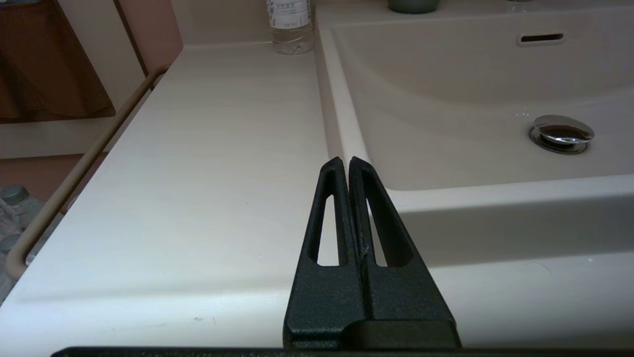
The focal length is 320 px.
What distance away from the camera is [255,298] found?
0.674 ft

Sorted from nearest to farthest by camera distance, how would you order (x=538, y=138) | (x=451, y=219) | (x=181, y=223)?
(x=451, y=219)
(x=181, y=223)
(x=538, y=138)

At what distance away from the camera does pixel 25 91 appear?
1.867ft

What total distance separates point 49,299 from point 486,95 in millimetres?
538

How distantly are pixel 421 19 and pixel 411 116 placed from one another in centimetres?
13.0

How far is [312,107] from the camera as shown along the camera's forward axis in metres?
0.381

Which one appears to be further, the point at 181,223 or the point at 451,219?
the point at 181,223

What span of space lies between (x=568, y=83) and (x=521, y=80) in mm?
70

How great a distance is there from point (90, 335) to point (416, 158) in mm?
333

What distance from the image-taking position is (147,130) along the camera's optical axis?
357 mm

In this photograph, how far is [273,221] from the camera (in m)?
0.255

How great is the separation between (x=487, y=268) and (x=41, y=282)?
0.298m

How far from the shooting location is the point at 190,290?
0.211m

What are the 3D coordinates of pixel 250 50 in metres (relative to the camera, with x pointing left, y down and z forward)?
(0.110, -0.217, 0.521)

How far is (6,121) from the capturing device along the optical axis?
0.622 meters

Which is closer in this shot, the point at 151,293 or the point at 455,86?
the point at 151,293

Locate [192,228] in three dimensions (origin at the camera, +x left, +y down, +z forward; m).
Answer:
(0.099, 0.036, 0.252)

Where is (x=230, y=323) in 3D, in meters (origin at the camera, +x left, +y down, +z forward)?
(0.053, 0.085, 0.194)

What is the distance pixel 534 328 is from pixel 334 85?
0.211 metres

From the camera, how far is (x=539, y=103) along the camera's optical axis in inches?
18.40

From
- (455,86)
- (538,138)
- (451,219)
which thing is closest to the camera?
(451,219)

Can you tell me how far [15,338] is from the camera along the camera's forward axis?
0.632 ft

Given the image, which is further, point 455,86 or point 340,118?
point 455,86
